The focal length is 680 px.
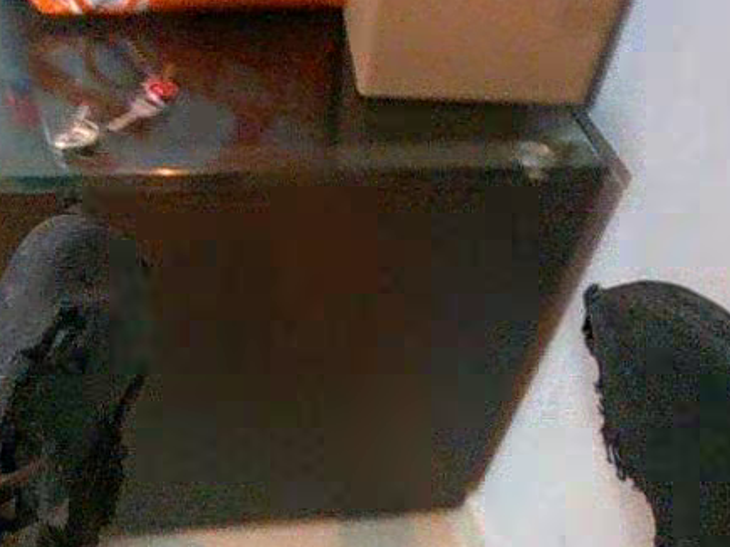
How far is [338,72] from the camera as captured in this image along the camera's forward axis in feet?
1.701

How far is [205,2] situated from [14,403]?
545 mm

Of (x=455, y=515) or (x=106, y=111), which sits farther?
(x=455, y=515)

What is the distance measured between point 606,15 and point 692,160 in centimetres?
12.9

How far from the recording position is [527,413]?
684mm

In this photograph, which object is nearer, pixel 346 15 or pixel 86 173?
pixel 86 173

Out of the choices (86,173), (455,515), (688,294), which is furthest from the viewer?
(455,515)

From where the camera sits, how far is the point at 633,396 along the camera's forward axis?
0.307ft

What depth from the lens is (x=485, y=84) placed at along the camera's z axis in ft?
1.665

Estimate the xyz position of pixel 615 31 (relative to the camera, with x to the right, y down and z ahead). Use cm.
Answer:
(18.3, -17.8, 49.0)

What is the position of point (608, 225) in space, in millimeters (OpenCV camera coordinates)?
(185, -37, 521)

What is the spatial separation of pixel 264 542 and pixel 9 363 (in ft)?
2.821

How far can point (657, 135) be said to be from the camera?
0.459m

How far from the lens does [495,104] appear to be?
0.518 m

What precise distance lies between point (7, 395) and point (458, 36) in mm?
463

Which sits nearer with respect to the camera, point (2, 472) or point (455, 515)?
point (2, 472)

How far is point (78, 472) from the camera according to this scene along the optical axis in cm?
7.1

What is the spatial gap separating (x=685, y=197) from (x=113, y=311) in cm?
43.0

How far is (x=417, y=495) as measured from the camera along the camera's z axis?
0.827m

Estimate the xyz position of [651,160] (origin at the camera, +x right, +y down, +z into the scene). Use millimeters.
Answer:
(197, -78, 467)

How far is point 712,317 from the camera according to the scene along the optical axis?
0.084 m

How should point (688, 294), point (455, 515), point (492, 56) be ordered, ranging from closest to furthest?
point (688, 294) < point (492, 56) < point (455, 515)

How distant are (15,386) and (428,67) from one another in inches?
18.32
